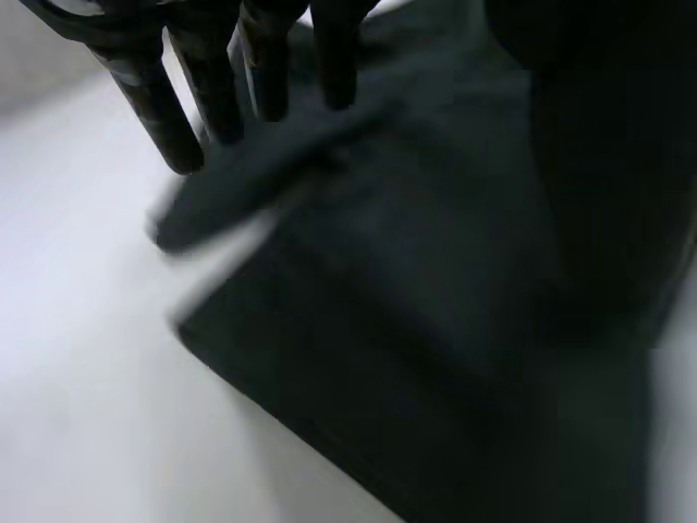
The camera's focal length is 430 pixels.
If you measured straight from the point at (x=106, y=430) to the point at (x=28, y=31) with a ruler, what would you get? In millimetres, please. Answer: 615
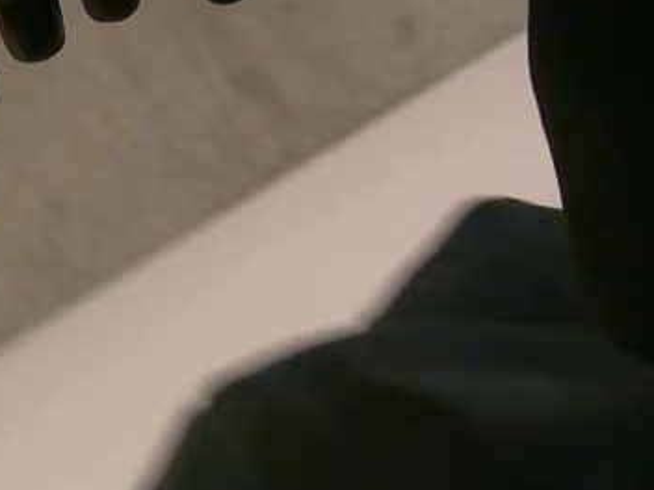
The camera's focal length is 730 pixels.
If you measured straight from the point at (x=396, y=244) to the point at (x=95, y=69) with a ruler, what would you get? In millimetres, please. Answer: 344
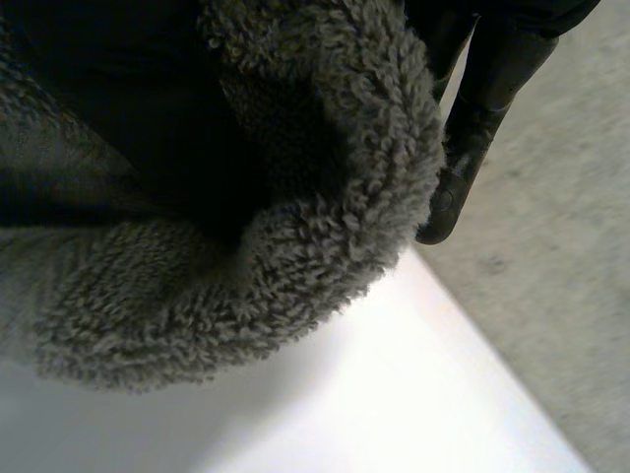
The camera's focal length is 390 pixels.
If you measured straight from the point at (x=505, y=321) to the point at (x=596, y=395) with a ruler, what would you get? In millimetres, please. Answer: 121
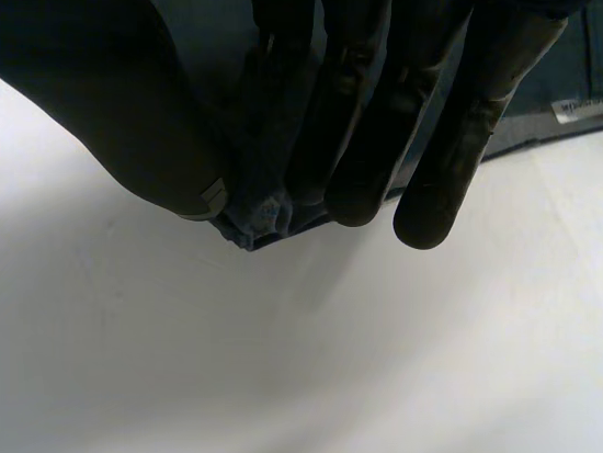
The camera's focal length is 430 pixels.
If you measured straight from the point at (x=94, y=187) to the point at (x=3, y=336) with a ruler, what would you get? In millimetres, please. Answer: 59
